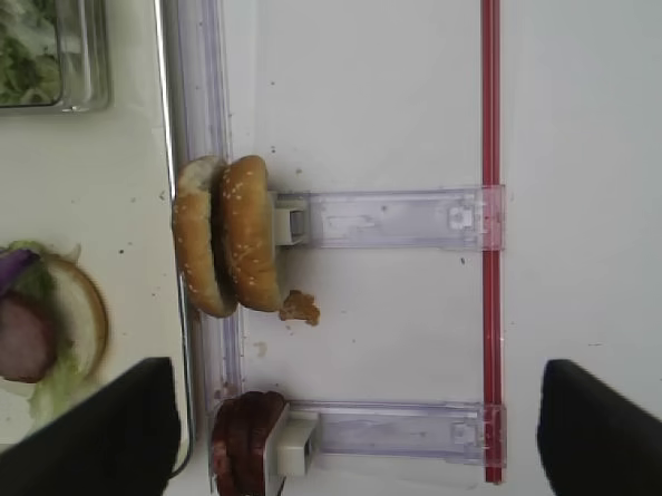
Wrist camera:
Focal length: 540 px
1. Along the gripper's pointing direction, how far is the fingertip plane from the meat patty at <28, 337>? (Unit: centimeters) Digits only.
18.7
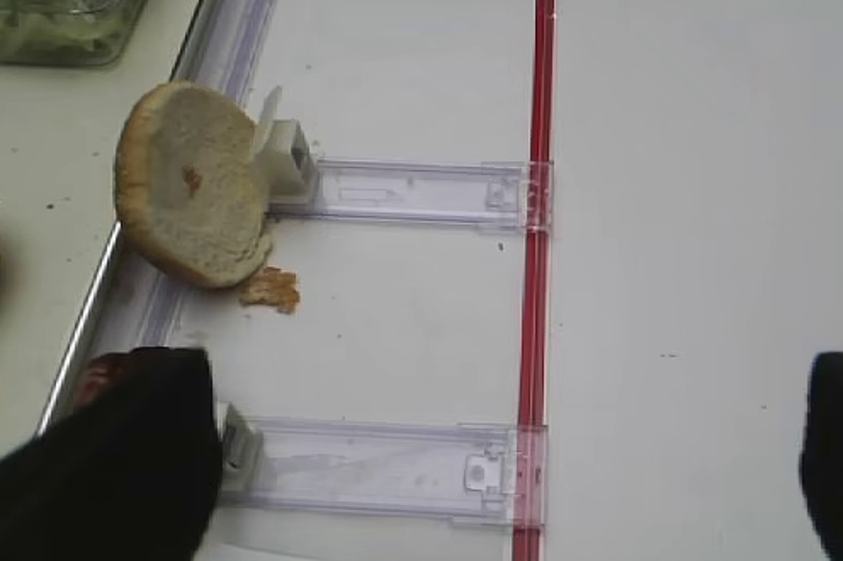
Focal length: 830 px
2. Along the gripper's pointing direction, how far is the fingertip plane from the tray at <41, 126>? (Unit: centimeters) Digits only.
31.1
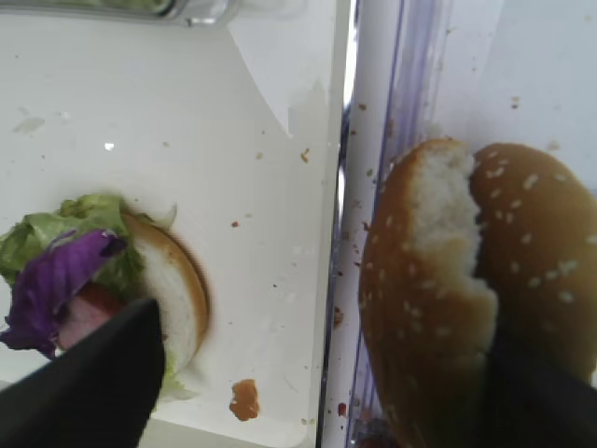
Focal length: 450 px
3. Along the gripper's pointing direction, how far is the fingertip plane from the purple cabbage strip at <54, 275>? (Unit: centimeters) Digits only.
6.0
